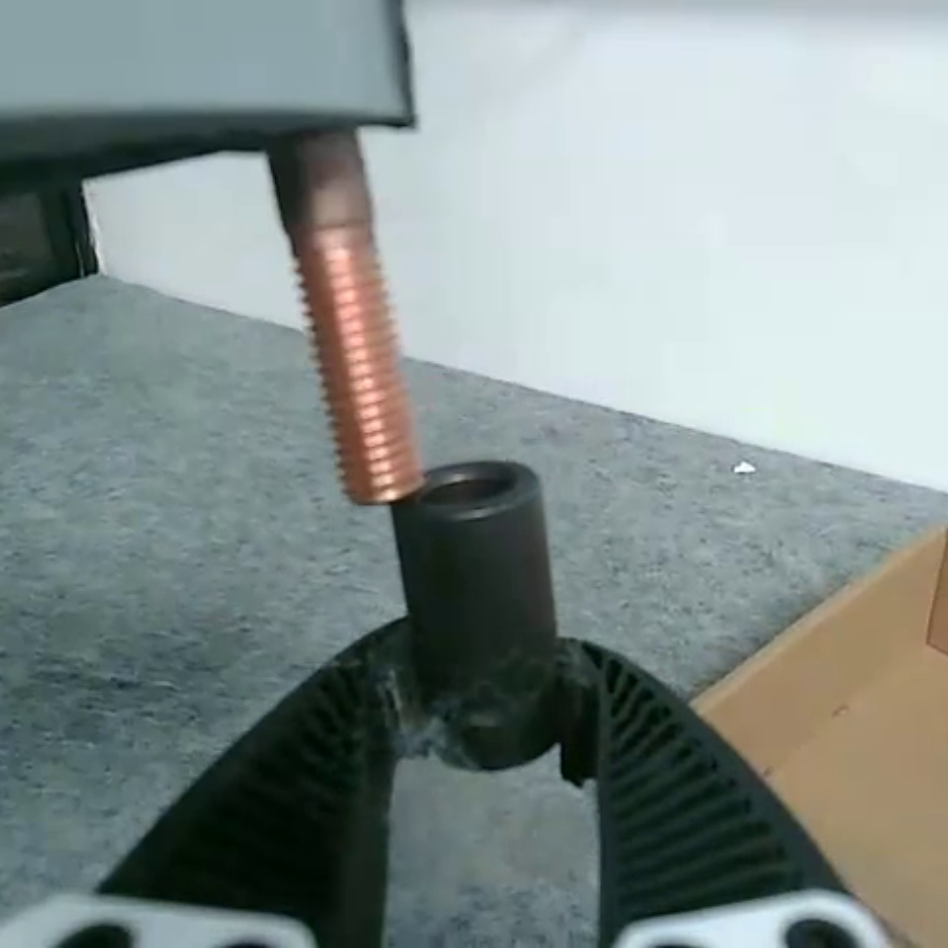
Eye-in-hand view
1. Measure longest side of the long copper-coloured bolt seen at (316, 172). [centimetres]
4.2 centimetres
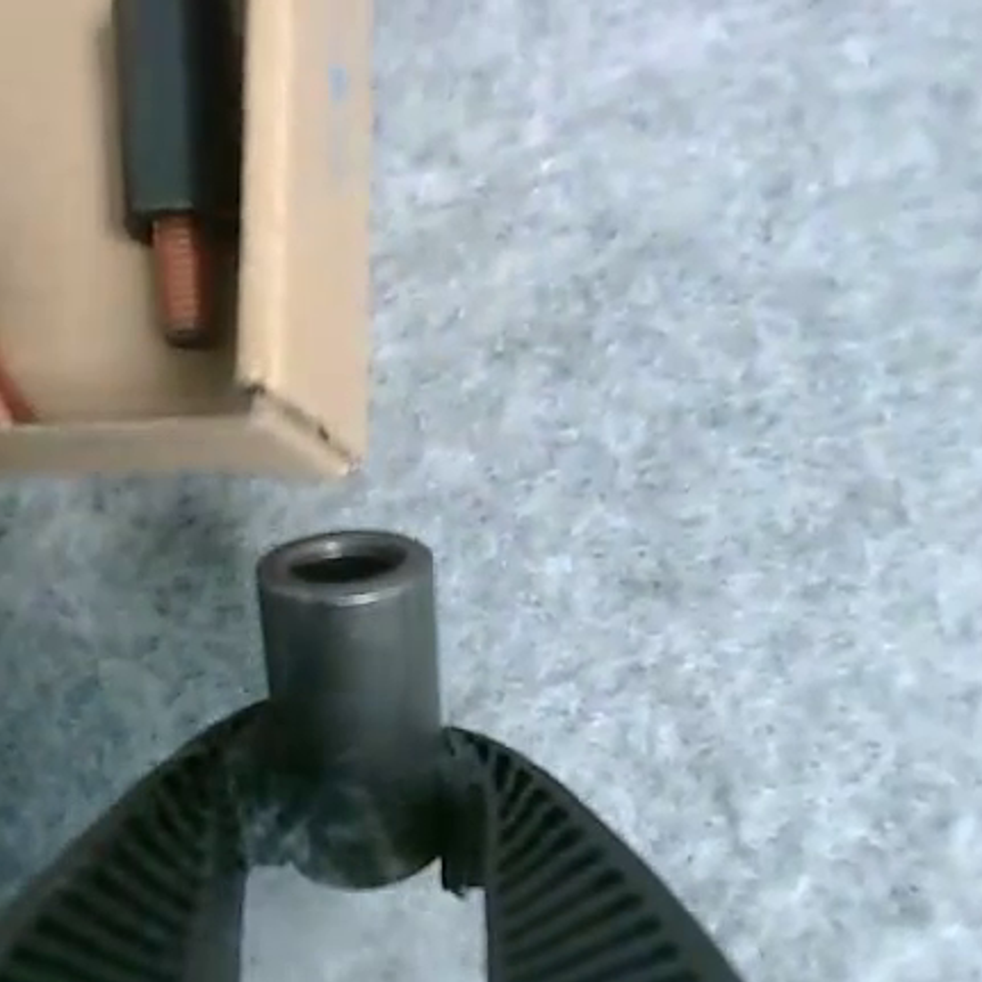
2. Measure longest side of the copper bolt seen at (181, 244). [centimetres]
1.9 centimetres
